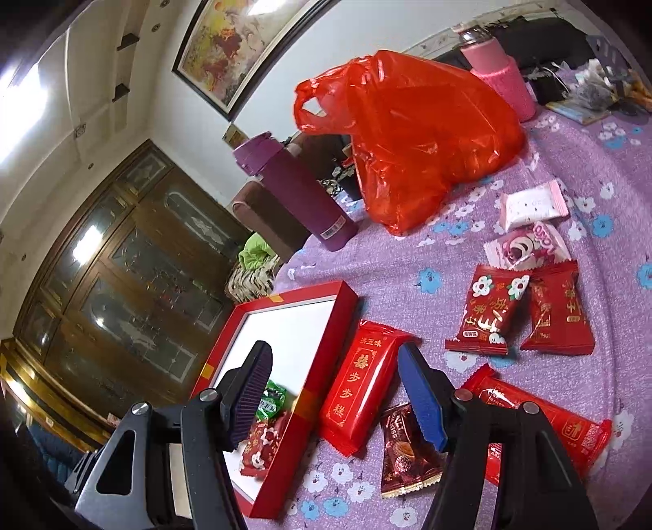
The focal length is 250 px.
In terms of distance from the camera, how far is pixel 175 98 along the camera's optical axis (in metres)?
1.786

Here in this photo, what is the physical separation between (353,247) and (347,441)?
26.1 centimetres

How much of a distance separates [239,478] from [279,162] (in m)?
0.402

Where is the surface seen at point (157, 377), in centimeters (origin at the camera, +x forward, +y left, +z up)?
(227.7, 208.2, -115.0)

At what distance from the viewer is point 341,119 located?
26.2 cm

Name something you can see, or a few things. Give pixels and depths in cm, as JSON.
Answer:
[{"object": "dark brown snack", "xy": [408, 452], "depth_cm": 11.9}, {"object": "long red packet", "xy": [360, 391], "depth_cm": 18.0}]

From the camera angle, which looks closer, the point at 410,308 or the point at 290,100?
the point at 410,308

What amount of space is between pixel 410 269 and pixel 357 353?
0.099 meters

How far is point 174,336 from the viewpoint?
2525 millimetres

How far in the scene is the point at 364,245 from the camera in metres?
0.346

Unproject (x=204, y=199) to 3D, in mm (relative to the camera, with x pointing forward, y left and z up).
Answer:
(2945, 1731, 1099)

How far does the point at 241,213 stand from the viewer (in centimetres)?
131.8

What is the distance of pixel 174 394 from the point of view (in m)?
2.372

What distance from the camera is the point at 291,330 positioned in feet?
1.055

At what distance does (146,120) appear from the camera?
2147 millimetres

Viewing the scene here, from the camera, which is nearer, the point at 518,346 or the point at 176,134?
the point at 518,346

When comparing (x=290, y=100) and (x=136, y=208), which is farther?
(x=136, y=208)

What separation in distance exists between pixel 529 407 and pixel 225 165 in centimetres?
311.5
